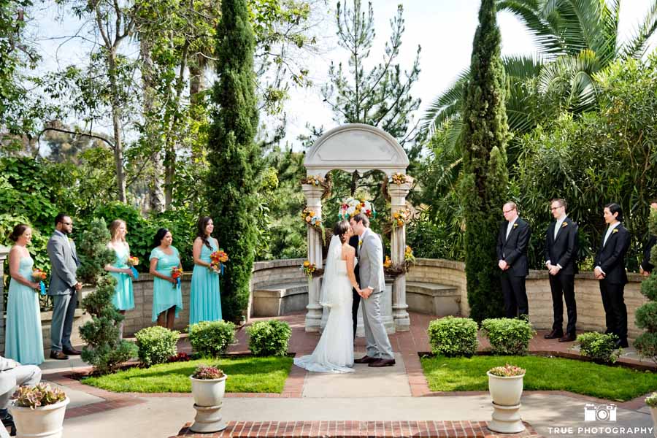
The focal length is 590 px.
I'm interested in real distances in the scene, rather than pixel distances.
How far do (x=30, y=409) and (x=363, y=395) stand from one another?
3.12 m

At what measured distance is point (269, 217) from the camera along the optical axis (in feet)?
44.4

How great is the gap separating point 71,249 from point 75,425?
11.9 feet

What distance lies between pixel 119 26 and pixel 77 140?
6.80 m

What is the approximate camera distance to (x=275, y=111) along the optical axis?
14.6 metres

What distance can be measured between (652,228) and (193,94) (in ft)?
35.9

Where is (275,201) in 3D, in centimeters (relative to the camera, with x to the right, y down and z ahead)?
(-124, -42, 1377)

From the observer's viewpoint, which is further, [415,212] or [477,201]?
[415,212]

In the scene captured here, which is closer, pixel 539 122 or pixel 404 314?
pixel 404 314

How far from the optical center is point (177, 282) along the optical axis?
8.84 meters

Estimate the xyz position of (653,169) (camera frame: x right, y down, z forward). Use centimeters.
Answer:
(471, -71, 854)

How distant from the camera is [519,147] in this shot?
40.9 feet

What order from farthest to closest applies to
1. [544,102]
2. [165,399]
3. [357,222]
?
[544,102] → [357,222] → [165,399]

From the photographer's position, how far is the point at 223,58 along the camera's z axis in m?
10.4

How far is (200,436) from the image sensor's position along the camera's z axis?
4.71 metres

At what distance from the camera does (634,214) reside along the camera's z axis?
886 cm

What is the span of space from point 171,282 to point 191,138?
568 centimetres

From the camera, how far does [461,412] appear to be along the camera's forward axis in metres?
5.30

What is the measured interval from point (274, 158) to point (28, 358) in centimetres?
876

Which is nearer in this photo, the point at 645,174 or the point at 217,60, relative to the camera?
the point at 645,174

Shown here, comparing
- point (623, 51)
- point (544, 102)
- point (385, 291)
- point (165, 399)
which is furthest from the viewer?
point (623, 51)

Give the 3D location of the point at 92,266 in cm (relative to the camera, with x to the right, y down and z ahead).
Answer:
(-270, 54, 675)

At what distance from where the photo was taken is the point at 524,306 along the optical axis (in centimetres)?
884
